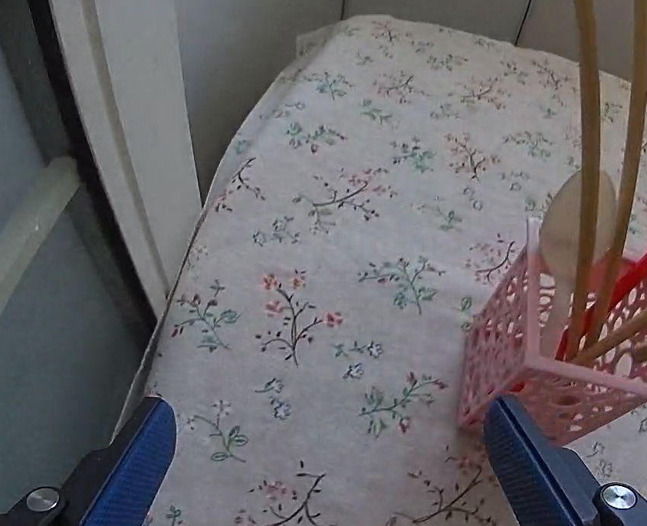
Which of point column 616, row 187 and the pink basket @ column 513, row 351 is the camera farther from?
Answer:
point column 616, row 187
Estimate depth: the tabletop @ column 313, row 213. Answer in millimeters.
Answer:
330 millimeters
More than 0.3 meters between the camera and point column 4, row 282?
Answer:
no
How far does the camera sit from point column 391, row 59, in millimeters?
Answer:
471 millimeters
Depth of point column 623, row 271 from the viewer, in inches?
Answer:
7.9 inches
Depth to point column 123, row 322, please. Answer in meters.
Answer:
0.263 meters
